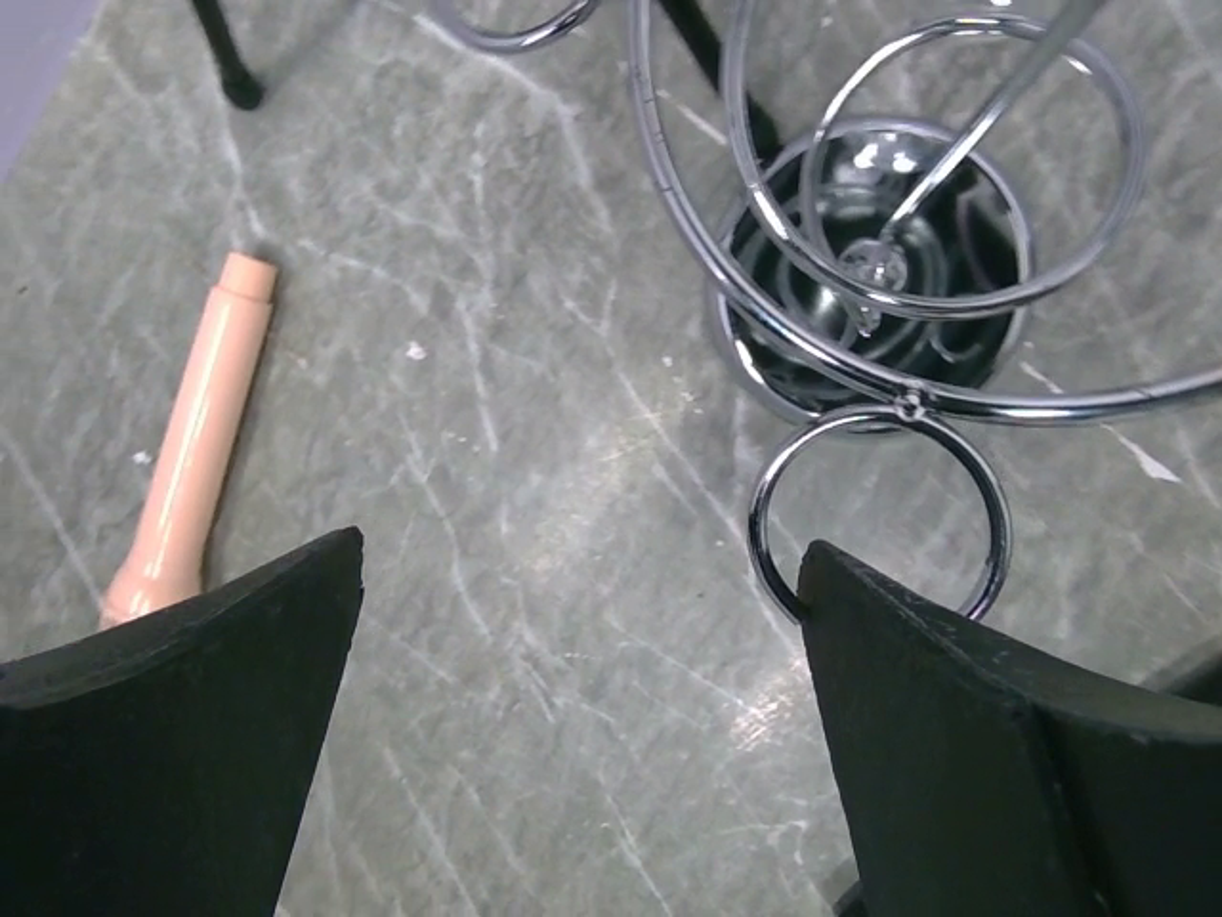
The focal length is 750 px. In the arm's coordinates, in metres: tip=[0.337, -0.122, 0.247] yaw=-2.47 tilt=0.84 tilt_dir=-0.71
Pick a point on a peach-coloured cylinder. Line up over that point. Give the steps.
Peach-coloured cylinder: pixel (159, 574)
Going straight down, the gripper lands at: (695, 473)
Gap right in the picture ≈ -0.284 m
Gap up in the picture ≈ -0.060 m
Picture right, in the arm's axes = (cos(yaw), sin(yaw)) = (cos(-2.47), sin(-2.47)) = (-0.783, -0.622)
Picture up, in the arm's axes = (-sin(yaw), cos(yaw)) = (0.622, -0.783)
Move = gap right * picture right + gap up * picture up = -0.284 * (-0.783, -0.622) + (-0.060) * (0.622, -0.783) = (0.185, 0.224) m
Target = tip + move = (0.337, -0.122) + (0.185, 0.224) = (0.522, 0.102) m
Length of the move = sqrt(0.185^2 + 0.224^2) = 0.291 m
Lined up to begin with (within 0.02 m)? 0.291 >= 0.02, so no
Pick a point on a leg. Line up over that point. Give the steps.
Leg: pixel (239, 85)
Going straight down, the gripper lands at: (695, 473)
Gap right in the picture ≈ -0.238 m
Gap up in the picture ≈ 0.198 m
Picture right, in the arm's axes = (cos(yaw), sin(yaw)) = (cos(-2.47), sin(-2.47)) = (-0.783, -0.622)
Picture up, in the arm's axes = (-sin(yaw), cos(yaw)) = (0.622, -0.783)
Move = gap right * picture right + gap up * picture up = -0.238 * (-0.783, -0.622) + 0.198 * (0.622, -0.783) = (0.310, -0.007) m
Target = tip + move = (0.337, -0.122) + (0.310, -0.007) = (0.647, -0.129) m
Length of the move = sqrt(0.310^2 + (-0.007)^2) = 0.310 m
Lined up to begin with (within 0.02 m)? 0.310 >= 0.02, so no
